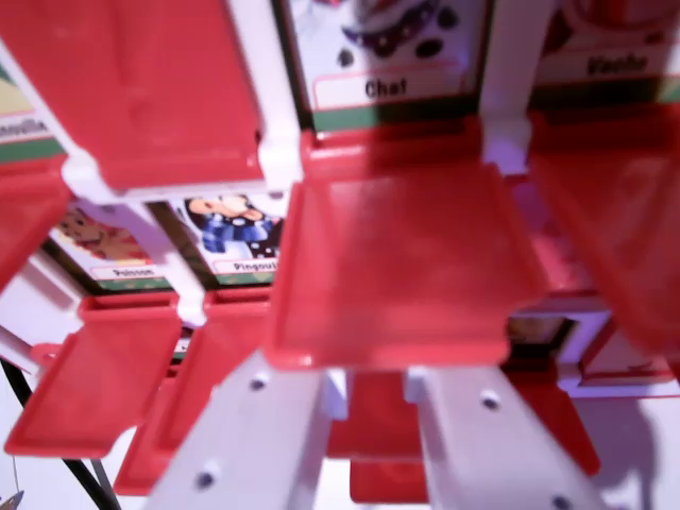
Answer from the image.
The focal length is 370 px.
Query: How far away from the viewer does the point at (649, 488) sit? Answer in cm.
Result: 11.6 cm
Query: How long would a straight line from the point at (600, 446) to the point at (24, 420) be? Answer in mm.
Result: 157 mm
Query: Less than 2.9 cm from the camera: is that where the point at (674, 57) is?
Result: no
